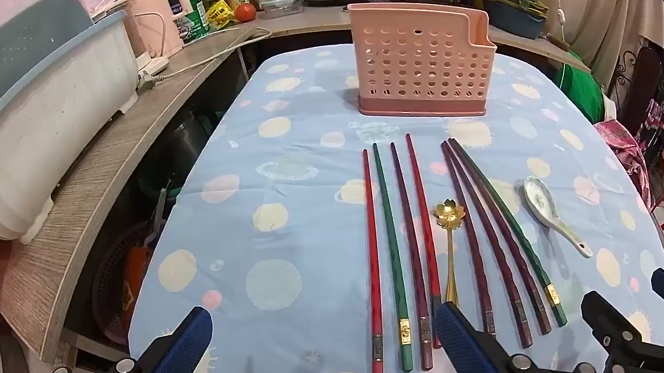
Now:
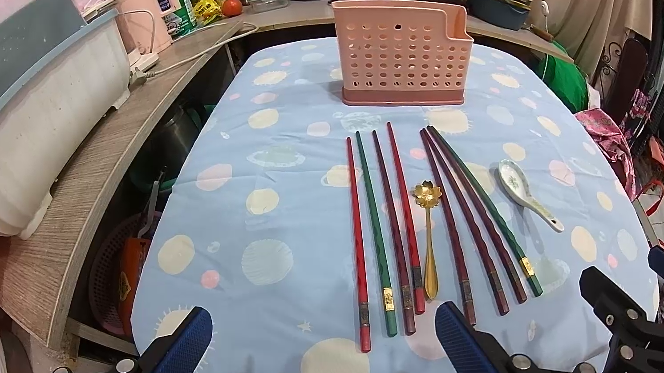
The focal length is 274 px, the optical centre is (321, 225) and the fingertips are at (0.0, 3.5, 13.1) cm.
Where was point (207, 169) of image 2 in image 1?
[214, 180]
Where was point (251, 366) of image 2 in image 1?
out of view
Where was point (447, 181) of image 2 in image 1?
[470, 199]
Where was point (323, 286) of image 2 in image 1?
[334, 314]
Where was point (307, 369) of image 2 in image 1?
out of view
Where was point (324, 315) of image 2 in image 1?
[334, 344]
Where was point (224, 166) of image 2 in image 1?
[231, 177]
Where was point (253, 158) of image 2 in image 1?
[261, 170]
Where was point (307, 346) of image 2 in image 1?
out of view
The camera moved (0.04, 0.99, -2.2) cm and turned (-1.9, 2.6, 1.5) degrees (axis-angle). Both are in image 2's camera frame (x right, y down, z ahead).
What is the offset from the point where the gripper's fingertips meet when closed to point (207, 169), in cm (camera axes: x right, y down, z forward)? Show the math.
Match in image 1: (214, 180)
Lens distortion: too large to triangulate
Depth ≈ 32.5 cm
Right of the camera ≈ -14.6 cm
Down from the camera ≈ -7.2 cm
Offset = (right, down, depth) - fingertips = (-14.6, -7.2, 32.5) - (0.0, 3.5, 13.1) = (-14.6, -10.7, 19.4) cm
Is that point where the fingertips would close? no
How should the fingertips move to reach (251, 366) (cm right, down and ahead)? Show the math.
Match in image 1: out of view, so can't triangulate
Depth ≈ 19.4 cm
Right of the camera ≈ -5.6 cm
Down from the camera ≈ 11.3 cm
Offset = (right, down, depth) - fingertips = (-5.6, 11.3, 19.4) - (0.0, 3.5, 13.1) = (-5.6, 7.8, 6.3) cm
Is that point where the fingertips would close? no
